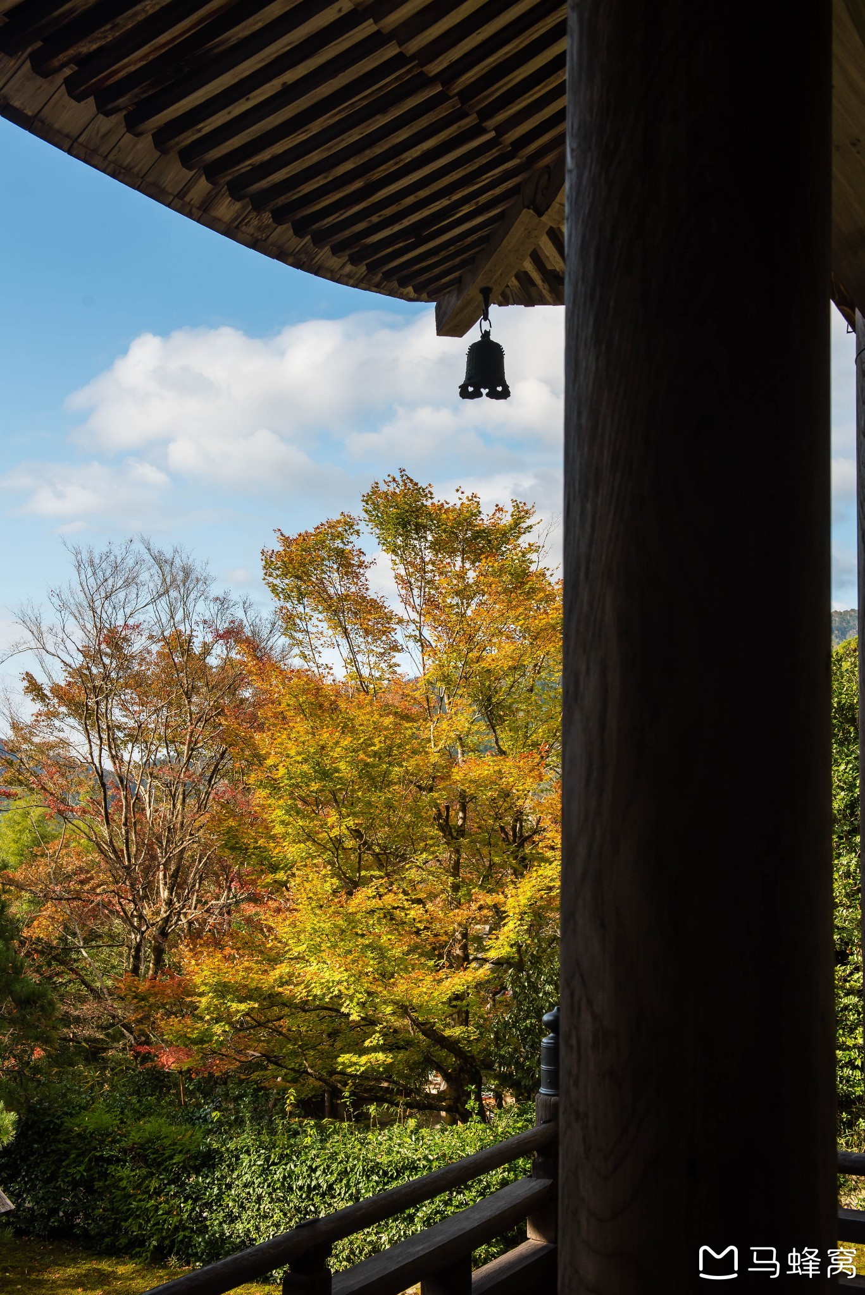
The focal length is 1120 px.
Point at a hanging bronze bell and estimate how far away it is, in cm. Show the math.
Pixel: (485, 364)
Endpoints: (486, 288), (486, 396)
Apparent size = 396 - 288 = 108 px
Real size: about 43.0 cm
Distance from the camera = focal length * real size / apparent size = 1120 * 43.0 / 108 = 445.9 cm
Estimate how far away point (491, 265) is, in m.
3.70
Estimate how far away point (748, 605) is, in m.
1.93
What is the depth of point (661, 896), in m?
1.91
